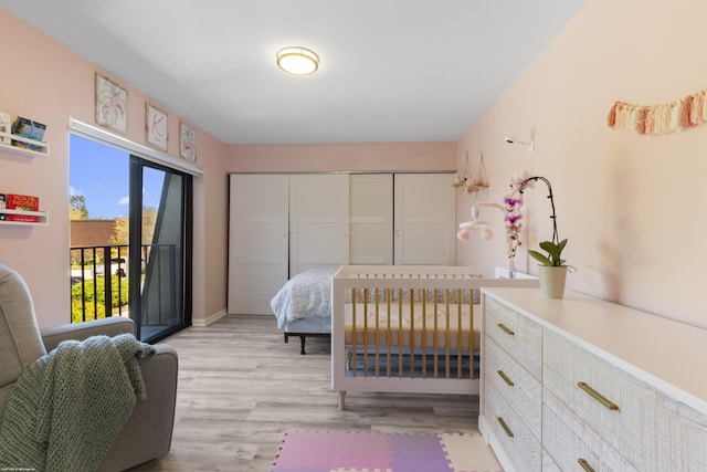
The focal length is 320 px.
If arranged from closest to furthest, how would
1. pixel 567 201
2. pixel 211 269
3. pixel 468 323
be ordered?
1. pixel 567 201
2. pixel 468 323
3. pixel 211 269

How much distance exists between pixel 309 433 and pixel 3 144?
2.17 m

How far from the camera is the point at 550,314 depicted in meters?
1.17

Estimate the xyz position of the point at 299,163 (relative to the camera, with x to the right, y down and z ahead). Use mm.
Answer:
(-706, -961, 4168)

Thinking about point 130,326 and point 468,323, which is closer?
point 130,326

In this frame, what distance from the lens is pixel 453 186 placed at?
3906 millimetres

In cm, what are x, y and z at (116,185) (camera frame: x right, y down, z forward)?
(-203, -43, 270)

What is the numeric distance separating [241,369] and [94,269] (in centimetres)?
161

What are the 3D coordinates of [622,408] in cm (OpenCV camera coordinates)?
(67, 43, 79)

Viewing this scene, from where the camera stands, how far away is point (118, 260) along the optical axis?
284 cm

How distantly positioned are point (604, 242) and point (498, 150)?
1430 mm

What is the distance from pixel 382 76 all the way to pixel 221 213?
2.77 m

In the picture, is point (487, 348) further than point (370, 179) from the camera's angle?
No

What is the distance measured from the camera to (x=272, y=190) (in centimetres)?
418

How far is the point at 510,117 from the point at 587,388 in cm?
211

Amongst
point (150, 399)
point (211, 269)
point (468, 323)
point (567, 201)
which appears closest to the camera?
point (150, 399)

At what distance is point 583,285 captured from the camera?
1.60 metres

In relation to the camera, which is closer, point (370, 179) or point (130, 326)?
point (130, 326)

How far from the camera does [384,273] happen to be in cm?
288

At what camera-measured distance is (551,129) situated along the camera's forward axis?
1870 mm

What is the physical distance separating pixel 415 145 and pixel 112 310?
12.1ft

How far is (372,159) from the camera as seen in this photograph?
4.09 metres

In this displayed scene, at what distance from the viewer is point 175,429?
1.75 meters
